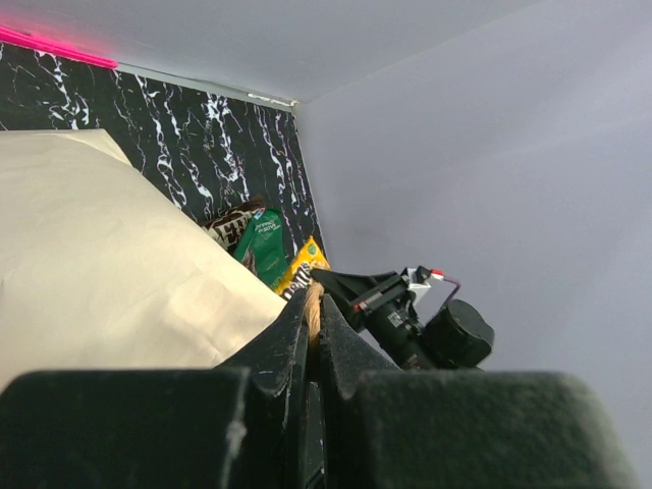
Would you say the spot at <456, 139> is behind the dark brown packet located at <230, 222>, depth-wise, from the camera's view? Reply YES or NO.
YES
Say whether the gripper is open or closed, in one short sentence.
The gripper is closed.
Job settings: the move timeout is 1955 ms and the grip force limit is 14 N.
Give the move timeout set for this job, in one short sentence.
The move timeout is 1955 ms.
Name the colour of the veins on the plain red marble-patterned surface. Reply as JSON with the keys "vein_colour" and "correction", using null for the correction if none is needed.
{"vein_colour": "white", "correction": "The marble-patterned surface is black, not red."}
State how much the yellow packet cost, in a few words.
Can't tell from the photo.
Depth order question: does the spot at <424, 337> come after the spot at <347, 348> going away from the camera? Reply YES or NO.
YES
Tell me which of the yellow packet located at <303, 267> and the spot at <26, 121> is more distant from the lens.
yellow packet located at <303, 267>
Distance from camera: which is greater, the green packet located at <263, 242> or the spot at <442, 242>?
spot at <442, 242>
